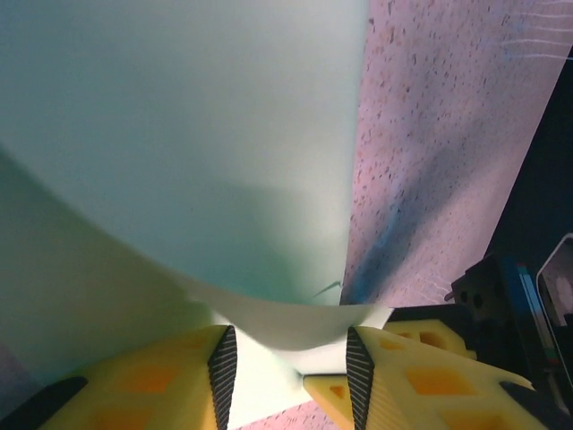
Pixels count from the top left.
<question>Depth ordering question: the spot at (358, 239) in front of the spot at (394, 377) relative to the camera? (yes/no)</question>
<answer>no</answer>
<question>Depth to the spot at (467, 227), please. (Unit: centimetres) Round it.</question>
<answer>36</answer>
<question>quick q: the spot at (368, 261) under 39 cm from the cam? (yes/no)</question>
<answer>yes</answer>
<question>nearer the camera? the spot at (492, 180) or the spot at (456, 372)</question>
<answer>spot at (456, 372)</answer>
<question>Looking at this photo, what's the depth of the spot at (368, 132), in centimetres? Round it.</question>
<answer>12</answer>
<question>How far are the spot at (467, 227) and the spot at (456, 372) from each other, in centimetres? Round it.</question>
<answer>33</answer>
